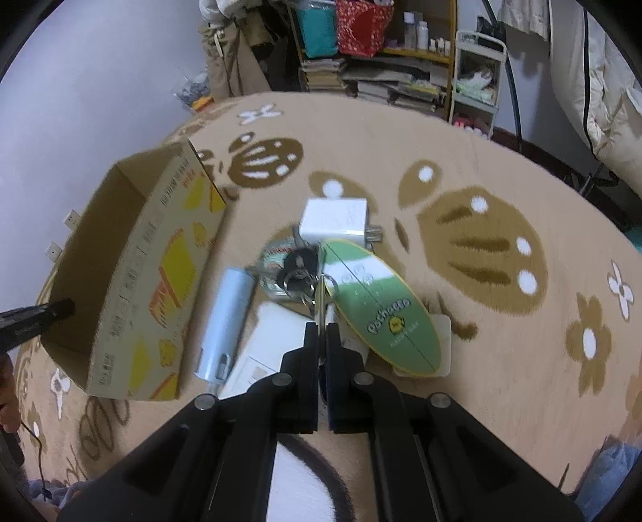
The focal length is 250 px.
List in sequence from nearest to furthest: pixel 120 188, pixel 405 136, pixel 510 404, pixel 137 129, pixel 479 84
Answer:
pixel 510 404
pixel 120 188
pixel 405 136
pixel 479 84
pixel 137 129

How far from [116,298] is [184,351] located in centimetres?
10.3

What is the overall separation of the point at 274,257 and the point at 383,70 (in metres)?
1.068

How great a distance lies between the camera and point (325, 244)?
0.224 meters

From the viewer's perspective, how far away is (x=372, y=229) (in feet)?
0.752

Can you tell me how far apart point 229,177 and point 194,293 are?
0.578 ft

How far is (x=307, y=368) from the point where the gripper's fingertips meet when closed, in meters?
0.042

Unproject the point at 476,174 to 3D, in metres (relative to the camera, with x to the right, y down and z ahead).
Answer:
(0.208, -0.123, 0.265)

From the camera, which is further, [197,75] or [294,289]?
[197,75]

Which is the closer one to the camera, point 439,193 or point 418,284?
point 418,284

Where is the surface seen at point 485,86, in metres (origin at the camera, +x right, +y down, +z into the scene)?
(0.634, -0.686, 0.591)

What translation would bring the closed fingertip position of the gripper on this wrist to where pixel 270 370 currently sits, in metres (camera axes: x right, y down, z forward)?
(-0.041, 0.048, 0.058)

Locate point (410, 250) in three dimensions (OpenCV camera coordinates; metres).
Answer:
(0.089, -0.016, 0.231)

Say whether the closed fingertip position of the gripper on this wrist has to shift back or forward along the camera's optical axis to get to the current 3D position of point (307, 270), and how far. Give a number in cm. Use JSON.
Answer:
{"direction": "forward", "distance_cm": 7.2}

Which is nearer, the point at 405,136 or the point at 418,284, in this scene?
the point at 418,284

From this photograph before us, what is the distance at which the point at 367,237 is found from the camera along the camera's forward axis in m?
0.232

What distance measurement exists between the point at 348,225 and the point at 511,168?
29.2cm

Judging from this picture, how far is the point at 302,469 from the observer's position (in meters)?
0.152

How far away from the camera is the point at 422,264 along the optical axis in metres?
0.222

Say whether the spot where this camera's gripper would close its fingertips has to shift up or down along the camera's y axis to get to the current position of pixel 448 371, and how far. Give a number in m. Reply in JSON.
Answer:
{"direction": "down", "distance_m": 0.041}

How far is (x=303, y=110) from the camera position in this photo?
0.395 meters

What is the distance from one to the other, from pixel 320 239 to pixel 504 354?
0.672 ft

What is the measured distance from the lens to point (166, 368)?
0.188 meters

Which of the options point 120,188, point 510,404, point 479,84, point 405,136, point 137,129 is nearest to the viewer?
point 510,404

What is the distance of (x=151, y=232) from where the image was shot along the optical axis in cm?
17.1

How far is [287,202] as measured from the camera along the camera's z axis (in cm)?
28.0

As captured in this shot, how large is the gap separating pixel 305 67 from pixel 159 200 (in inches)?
42.93
